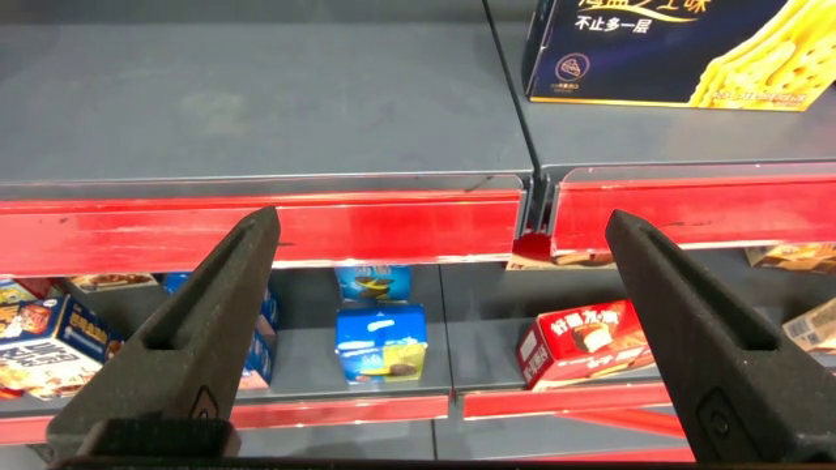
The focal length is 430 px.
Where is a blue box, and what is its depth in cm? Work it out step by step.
Pixel: (382, 332)
Edge pixels: (336, 346), (426, 341)
Size in the image = √((426 - 336)² + (346 - 341)²) = 90 px
Real size ≈ 9.8 cm
Depth = focal length · real size / size in the image = 430 · 9.8 / 90 = 46.8 cm
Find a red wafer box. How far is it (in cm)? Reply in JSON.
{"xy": [584, 341], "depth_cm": 49.5}
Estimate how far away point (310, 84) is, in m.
0.249
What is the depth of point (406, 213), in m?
0.212
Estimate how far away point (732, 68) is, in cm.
22.5
